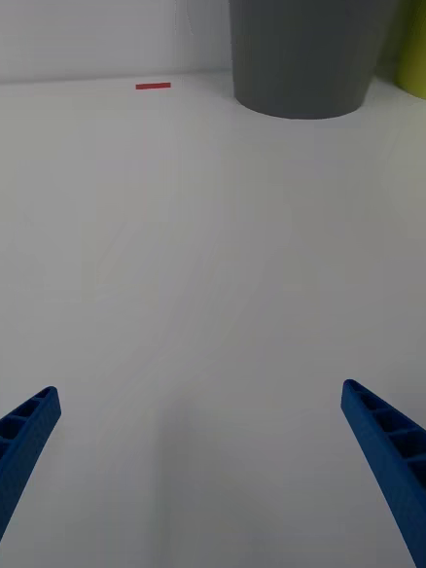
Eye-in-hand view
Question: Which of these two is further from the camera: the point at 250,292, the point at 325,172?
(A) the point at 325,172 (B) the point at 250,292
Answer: A

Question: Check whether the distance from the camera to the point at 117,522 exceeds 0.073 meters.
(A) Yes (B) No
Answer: A

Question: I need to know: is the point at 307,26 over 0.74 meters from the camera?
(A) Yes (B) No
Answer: B

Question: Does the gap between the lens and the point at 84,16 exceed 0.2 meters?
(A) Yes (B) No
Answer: A

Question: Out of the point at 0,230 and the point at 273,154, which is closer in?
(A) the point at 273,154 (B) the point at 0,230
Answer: B

